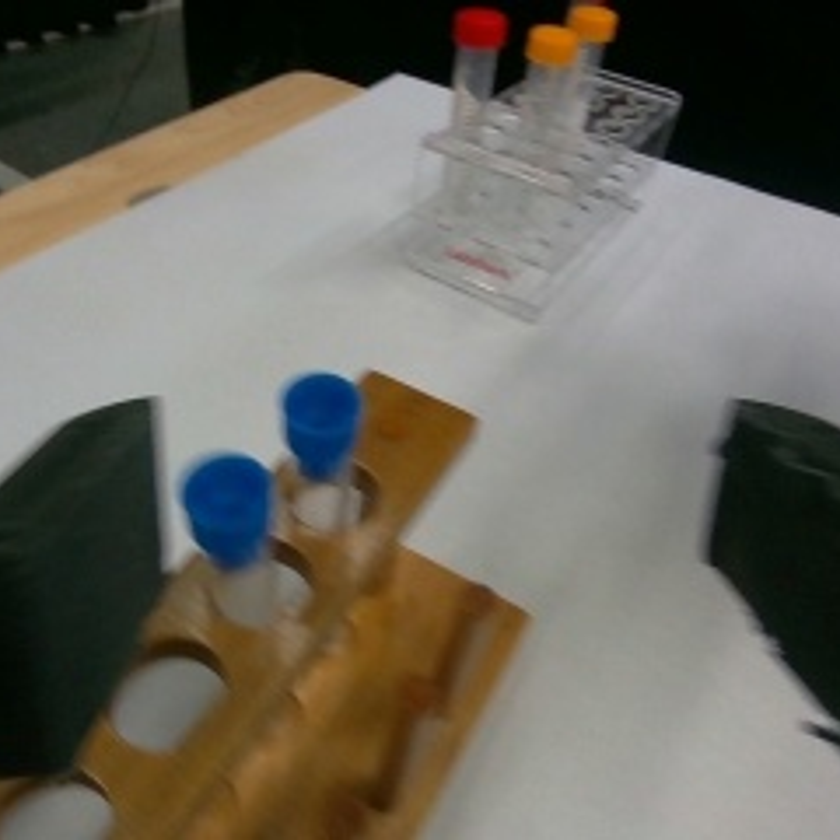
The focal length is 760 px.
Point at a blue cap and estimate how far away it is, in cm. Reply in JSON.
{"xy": [323, 400], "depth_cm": 15.3}
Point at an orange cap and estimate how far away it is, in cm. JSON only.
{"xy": [551, 40], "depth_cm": 33.6}
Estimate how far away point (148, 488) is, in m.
0.090
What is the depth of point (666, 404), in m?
0.348
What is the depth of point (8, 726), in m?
0.070
